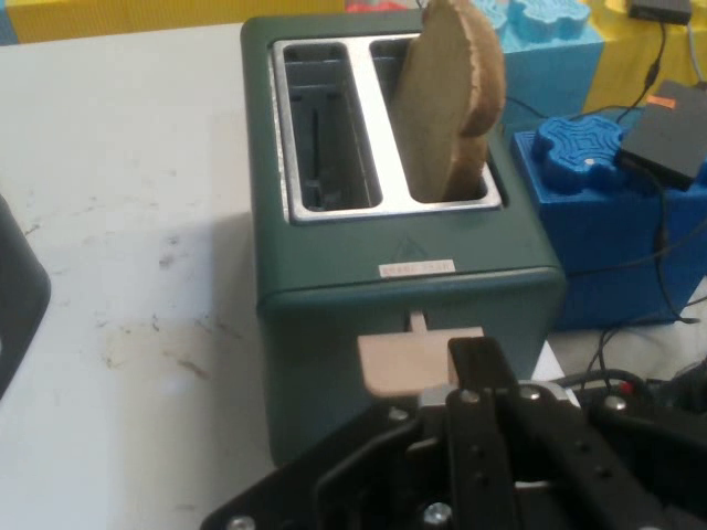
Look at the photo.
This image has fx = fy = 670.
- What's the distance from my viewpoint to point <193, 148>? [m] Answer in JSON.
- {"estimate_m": 0.549}
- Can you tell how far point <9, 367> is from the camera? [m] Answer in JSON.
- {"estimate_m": 0.396}
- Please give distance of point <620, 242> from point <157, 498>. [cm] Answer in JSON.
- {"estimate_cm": 77.0}
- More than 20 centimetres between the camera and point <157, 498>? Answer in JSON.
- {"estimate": true}
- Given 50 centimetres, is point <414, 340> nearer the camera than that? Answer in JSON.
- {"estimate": true}
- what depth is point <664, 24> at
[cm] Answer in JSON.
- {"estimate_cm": 112.8}
